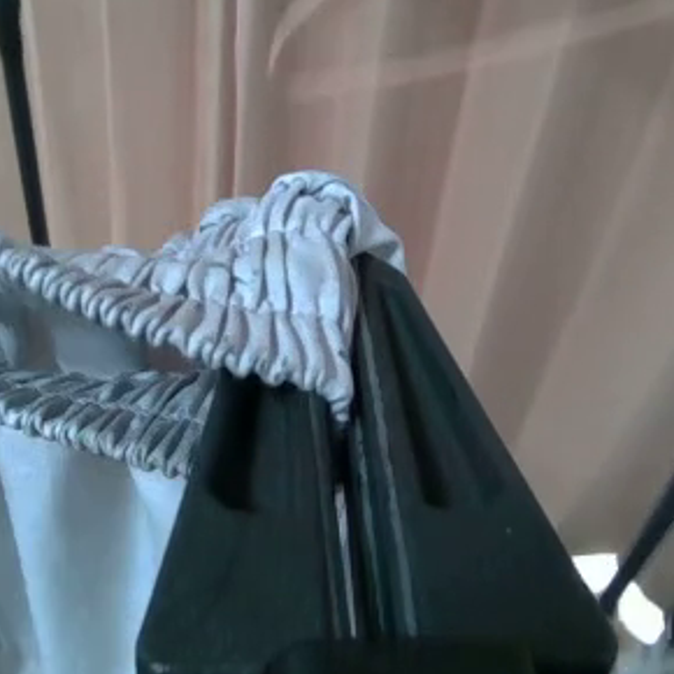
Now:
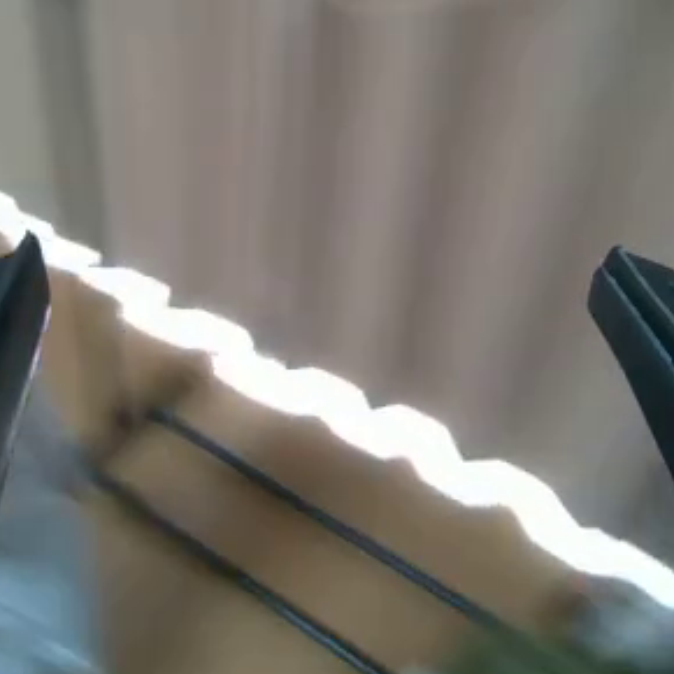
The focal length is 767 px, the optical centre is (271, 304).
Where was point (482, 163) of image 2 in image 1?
[447, 209]
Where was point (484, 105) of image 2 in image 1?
[447, 153]
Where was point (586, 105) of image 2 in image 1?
[549, 153]
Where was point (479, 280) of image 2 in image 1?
[448, 322]
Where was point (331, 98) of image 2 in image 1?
[293, 146]
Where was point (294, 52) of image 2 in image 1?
[254, 101]
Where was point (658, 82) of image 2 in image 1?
[619, 131]
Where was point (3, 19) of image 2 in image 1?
out of view
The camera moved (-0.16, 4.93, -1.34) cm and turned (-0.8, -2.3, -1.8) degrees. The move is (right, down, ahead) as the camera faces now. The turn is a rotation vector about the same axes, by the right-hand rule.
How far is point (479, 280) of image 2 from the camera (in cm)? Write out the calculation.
In image 1: (448, 322)
Lens distortion: small
Corrected for the turn = (448, 322) rotated by (0.8, 2.3, 1.8) degrees = (480, 318)
Shift in y = 318 - 280 = 38 px
Pixels from centre = 318 - 304 = 14 px
Depth = (focal length * move down - pixels from centre * move ahead) / shift = (767 * 4.93 - 14 * (-1.34)) / 38 = (3781.31 - (-18.76)) / 38 = 3800.07 / 38 = 100.0 cm
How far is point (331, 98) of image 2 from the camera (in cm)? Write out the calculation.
In image 1: (293, 146)
Lens distortion: small
Corrected for the turn = (293, 146) rotated by (0.8, 2.3, 1.8) degrees = (329, 136)
Shift in y = 136 - 98 = 38 px
Pixels from centre = 136 - 304 = -168 px
Depth = (focal length * move down - pixels from centre * move ahead) / shift = (767 * 4.93 - (-168) * (-1.34)) / 38 = (3781.31 - 225.12) / 38 = 3556.19 / 38 = 93.6 cm
